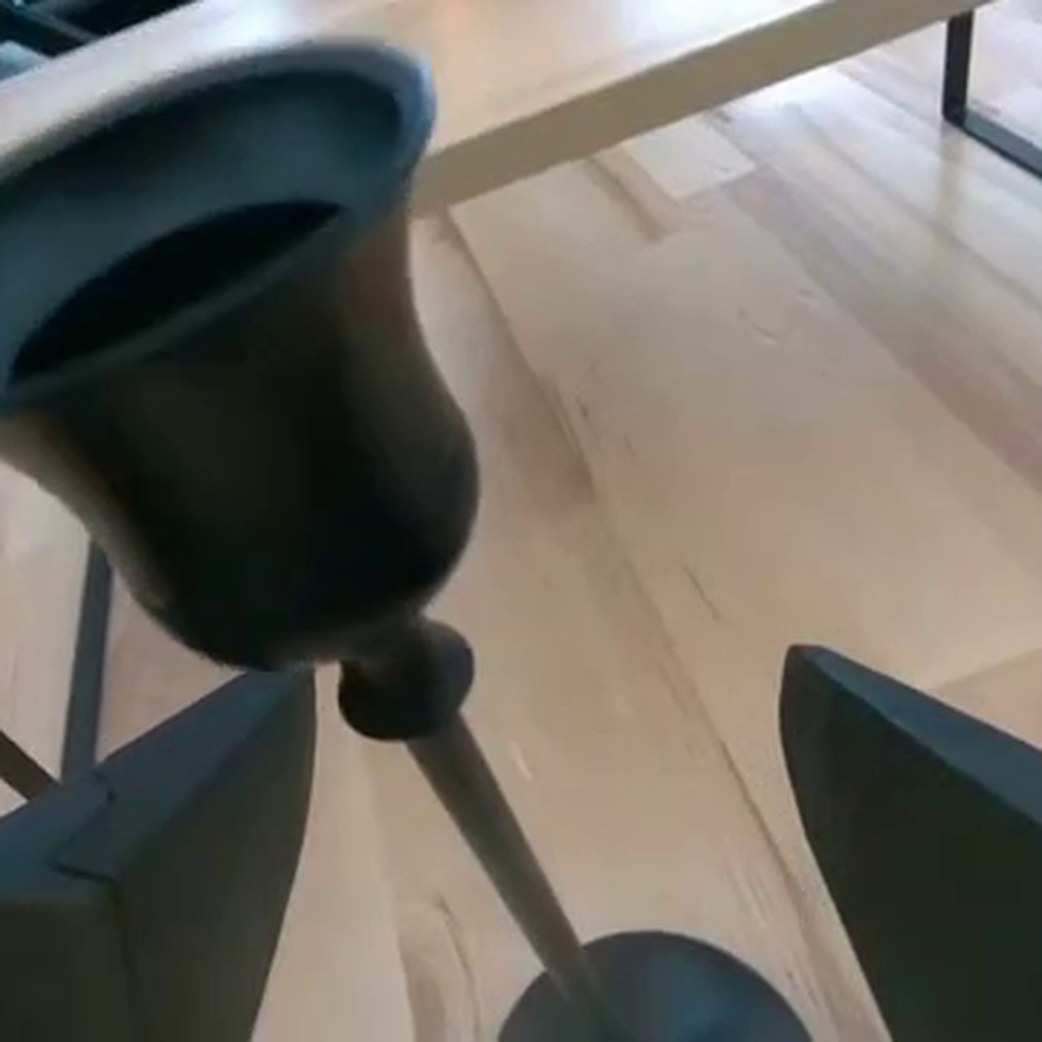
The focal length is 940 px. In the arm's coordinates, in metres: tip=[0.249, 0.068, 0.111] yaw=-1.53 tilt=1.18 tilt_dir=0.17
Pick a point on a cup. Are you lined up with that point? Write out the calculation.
Cup: pixel (178, 345)
Going straight down, the gripper lands at: (703, 1028)
Error right in the picture ≈ 0.000 m
Error up in the picture ≈ -0.034 m (measured parallel to the ground, though from here the point appears above the landing spot)
Picture right, in the arm's axes = (cos(yaw), sin(yaw)) = (cos(-1.53), sin(-1.53)) = (0.041, -0.999)
Picture up, in the arm's axes = (-sin(yaw), cos(yaw)) = (0.999, 0.041)
Move = error right × picture right + error up × picture up = 0.000 × (0.041, -0.999) + (-0.034) × (0.999, 0.041) = (-0.034, -0.001) m
New position = tip + move = (0.249, 0.068) + (-0.034, -0.001) = (0.215, 0.067) m
Distance to move = √((-0.034)² + (-0.001)²) = 0.034 m
Lined up (within 0.02 m)? 0.034 ≥ 0.02, so no
